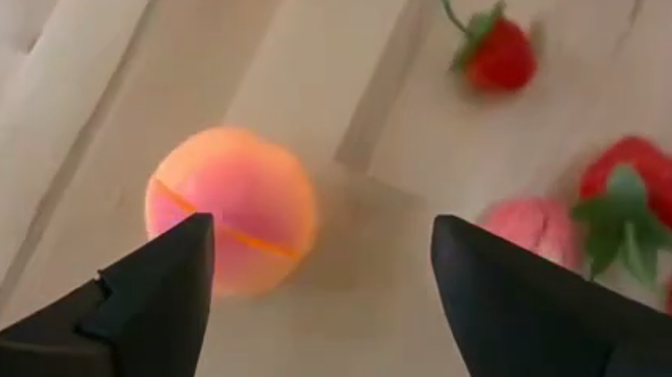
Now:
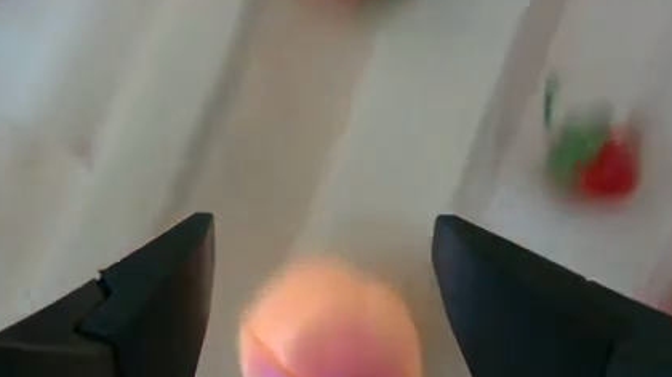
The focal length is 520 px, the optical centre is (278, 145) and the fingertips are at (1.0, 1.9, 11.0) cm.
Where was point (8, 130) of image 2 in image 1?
out of view
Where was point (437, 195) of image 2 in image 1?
[351, 90]
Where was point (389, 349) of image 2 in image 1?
[286, 197]
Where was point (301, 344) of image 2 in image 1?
[200, 184]
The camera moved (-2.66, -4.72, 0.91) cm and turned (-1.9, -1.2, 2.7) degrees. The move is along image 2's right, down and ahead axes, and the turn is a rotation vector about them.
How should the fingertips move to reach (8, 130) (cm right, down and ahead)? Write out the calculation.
Same point in image 1: out of view, so can't triangulate
Estimated depth ≈ 22.3 cm
Right of the camera = (x − centre x) × depth / focal length = (8 − 278) × 22.3 / 520 = -11.6 cm
Down from the camera = (y − centre y) × depth / focal length = (130 − 145) × 22.3 / 520 = -0.6 cm
Offset = (right, down, depth) − fingertips = (-11.6, -0.6, 22.3) − (1.0, 1.9, 11.0) = (-12.6, -2.5, 11.3) cm
Would closing now pinch that exact spot? no
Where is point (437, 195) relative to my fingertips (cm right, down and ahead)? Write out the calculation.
Same point in image 1: (351, 90)
Lens distortion: small
Corrected for the turn = (351, 90) rotated by (1.9, 1.2, -2.7) degrees = (359, 69)
Disparity in y = 69 − 195 = -126 px
Pixels from centre = 69 − 145 = -76 px
Depth = (focal length × move down − pixels from centre × move ahead) / disparity = (520 × (-4.72) − (-76) × 0.91) / (-126) = (-2454.4 − (-69.16)) / (-126) = -2385.24 / (-126) = 18.9 cm
Right of the camera = (x − centre x) × depth / focal length = (437 − 278) × 18.9 / 520 = 5.8 cm
Down from the camera = (y − centre y) × depth / focal length = (195 − 145) × 18.9 / 520 = 1.8 cm
Offset = (right, down, depth) − fingertips = (5.8, 1.8, 18.9) − (1.0, 1.9, 11.0) = (4.8, -0.1, 7.9) cm
Would closing now pinch that exact spot? no
